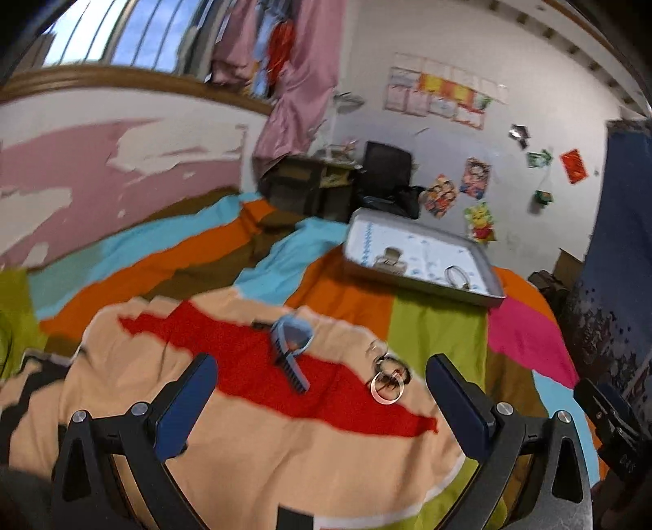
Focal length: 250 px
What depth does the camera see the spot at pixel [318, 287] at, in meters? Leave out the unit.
0.451
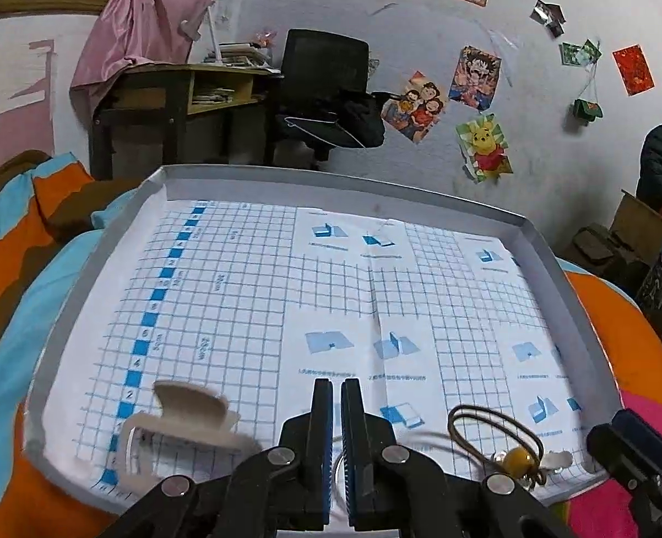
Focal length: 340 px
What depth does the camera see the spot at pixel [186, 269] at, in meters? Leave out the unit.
0.215
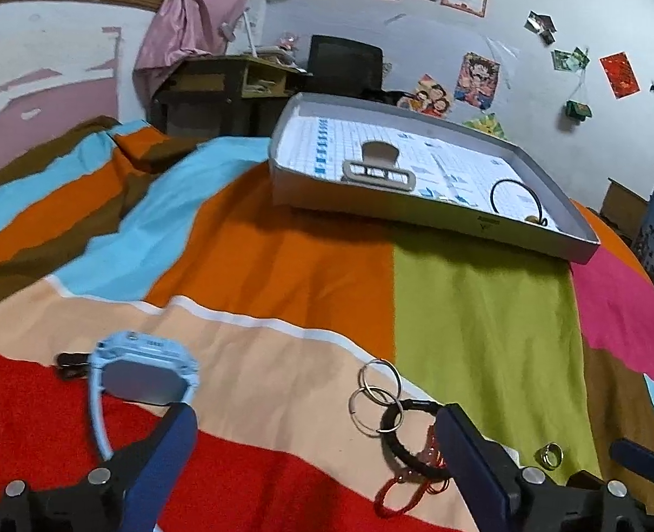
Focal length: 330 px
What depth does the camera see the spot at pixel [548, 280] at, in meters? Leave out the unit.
0.286
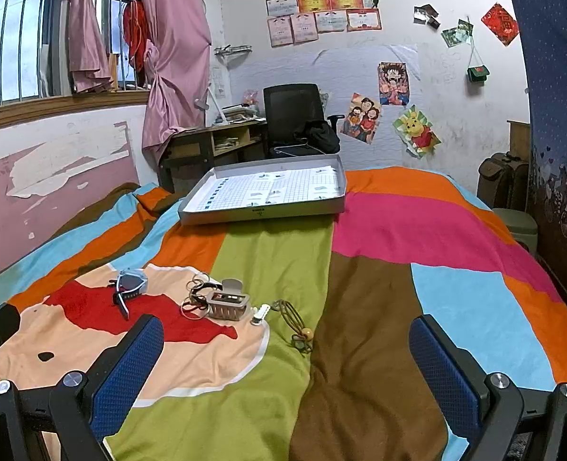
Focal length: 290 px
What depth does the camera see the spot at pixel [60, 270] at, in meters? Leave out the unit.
0.699
